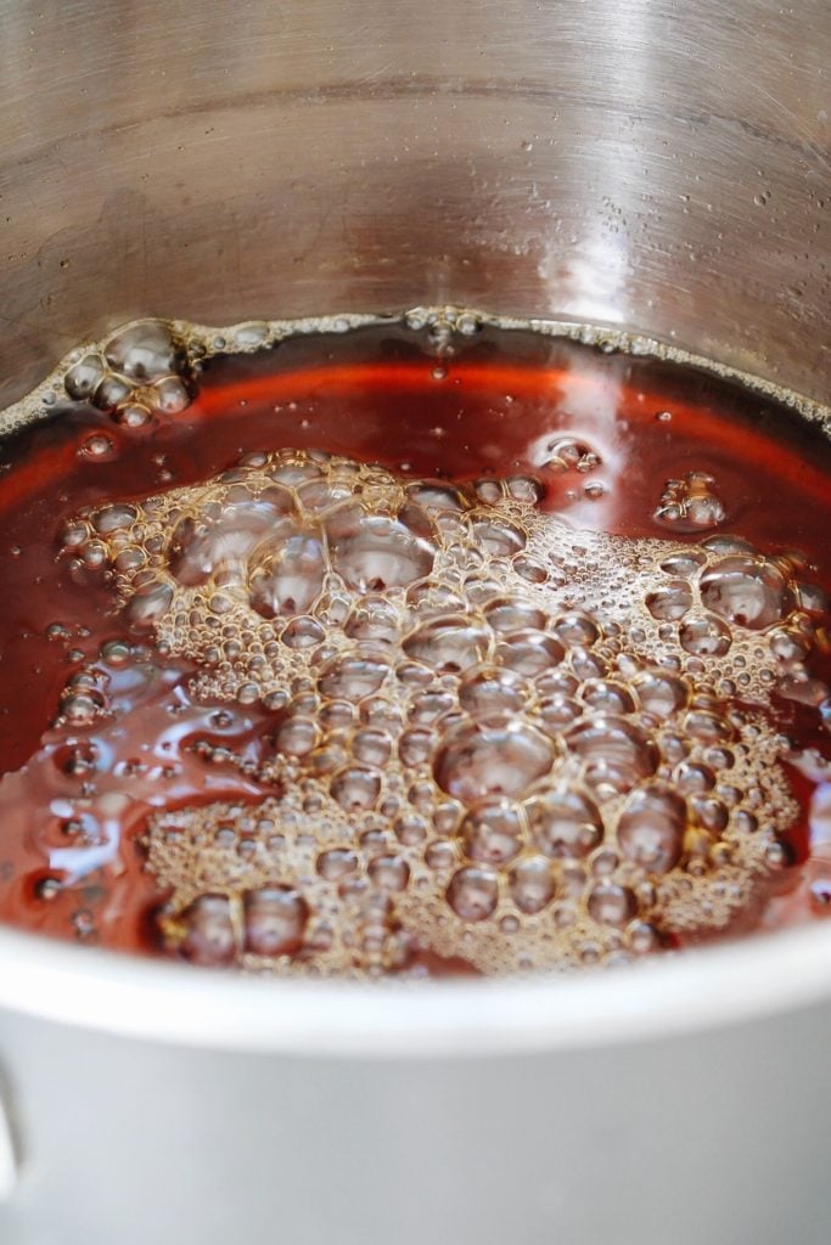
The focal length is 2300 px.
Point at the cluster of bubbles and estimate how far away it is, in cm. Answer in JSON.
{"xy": [133, 375], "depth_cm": 51.7}
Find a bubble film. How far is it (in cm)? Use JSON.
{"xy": [454, 716], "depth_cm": 44.8}
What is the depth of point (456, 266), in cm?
54.1
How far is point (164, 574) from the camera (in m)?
0.476
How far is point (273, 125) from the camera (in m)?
0.519
